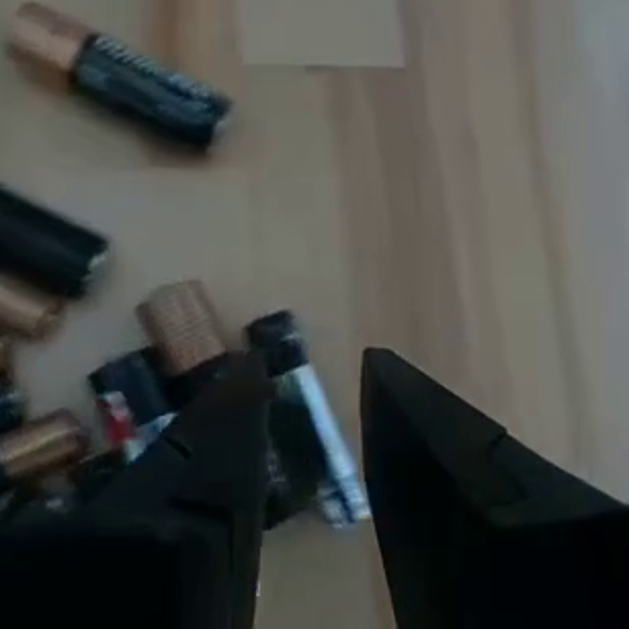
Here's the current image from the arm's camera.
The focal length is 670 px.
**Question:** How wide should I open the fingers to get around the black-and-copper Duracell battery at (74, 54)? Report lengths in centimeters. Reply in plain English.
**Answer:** Looks like 1.2 centimetres.

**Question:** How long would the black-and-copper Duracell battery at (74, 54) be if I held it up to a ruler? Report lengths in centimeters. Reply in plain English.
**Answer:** It measures roughly 4.9 centimetres.

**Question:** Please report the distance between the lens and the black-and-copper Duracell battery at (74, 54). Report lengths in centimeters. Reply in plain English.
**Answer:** About 13.8 centimetres.

